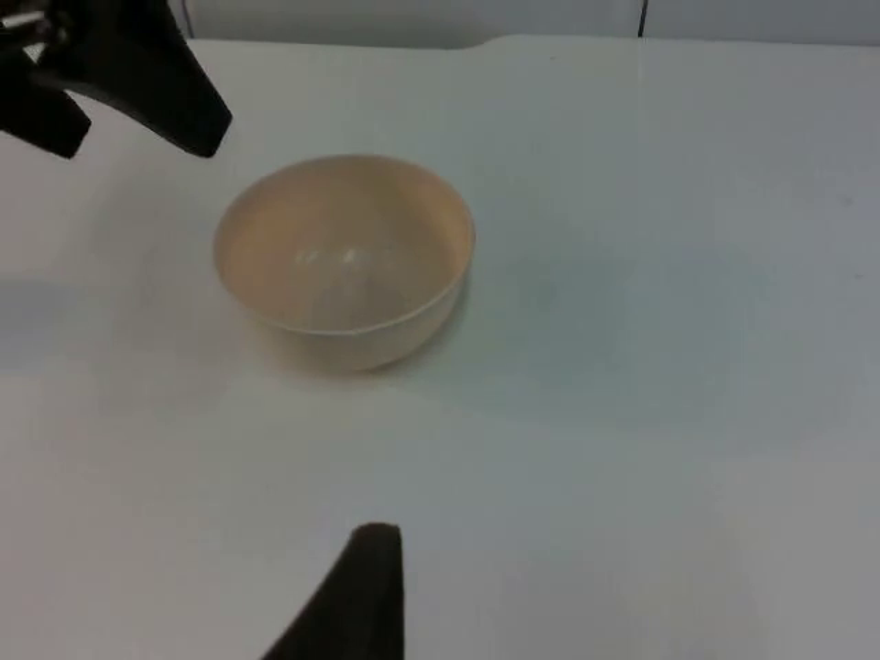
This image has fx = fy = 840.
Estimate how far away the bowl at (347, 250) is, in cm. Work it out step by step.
Actual size: about 13.8 cm
Opposite edges: (272, 173), (435, 332)
Apparent size = sqrt((435 - 272)^2 + (332 - 173)^2) = 228 px
Distance from the camera = focal length * actual size / apparent size = 840 * 13.8 / 228 = 50.8 cm
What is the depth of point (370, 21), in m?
0.733
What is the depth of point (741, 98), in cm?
66.4
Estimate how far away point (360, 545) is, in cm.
11.0
